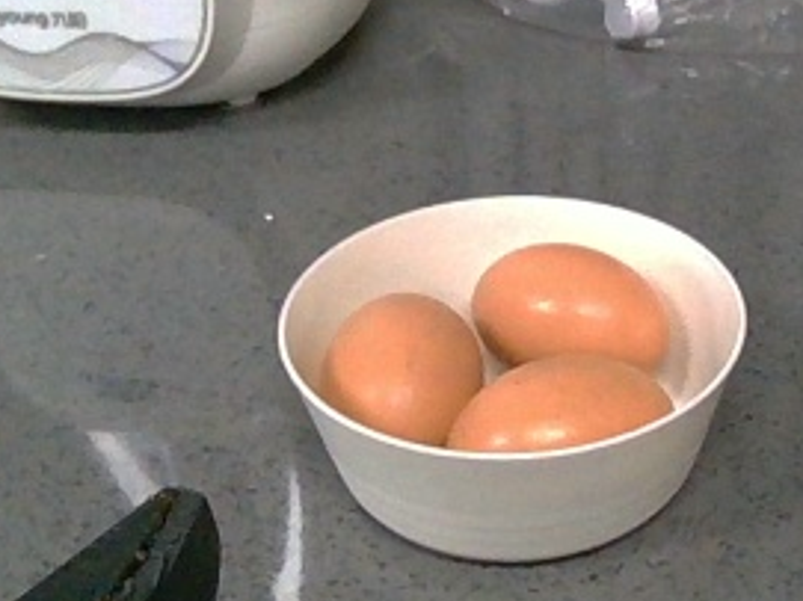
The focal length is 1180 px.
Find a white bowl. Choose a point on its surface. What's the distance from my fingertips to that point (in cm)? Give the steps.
Where the fingertips would meet: at (670, 521), depth ≈ 10.0 cm
White bowl: at (558, 501), depth ≈ 27.0 cm
Ahead = object depth − fingertip depth = 27.0 − 10.0 = 17.0 cm
Right of the fingertips ≈ -1.2 cm
Down from the fingertips ≈ 3.3 cm
Total distance = √(ahead² + right² + down²) = √(17.0² + (-1.2)² + 3.3²) = 17.4 cm
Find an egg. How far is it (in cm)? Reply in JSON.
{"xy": [401, 374], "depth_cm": 29.2}
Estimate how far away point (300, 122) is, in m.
0.52
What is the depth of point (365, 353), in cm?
29.8
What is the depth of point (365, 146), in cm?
49.6
